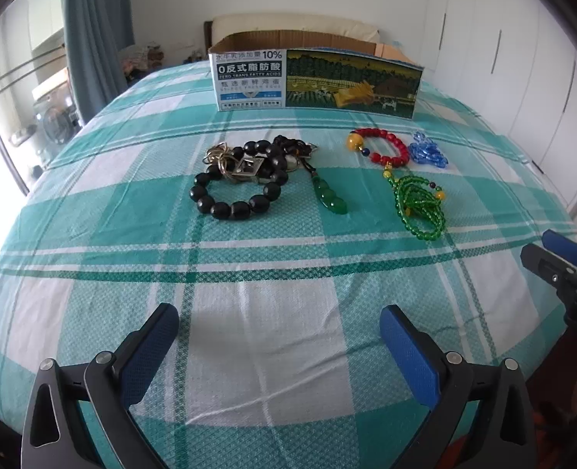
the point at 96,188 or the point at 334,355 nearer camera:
The point at 334,355
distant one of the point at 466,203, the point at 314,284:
The point at 466,203
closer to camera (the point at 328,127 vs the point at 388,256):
The point at 388,256
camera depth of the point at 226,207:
0.146m
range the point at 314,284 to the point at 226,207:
0.072m
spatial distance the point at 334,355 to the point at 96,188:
0.240m
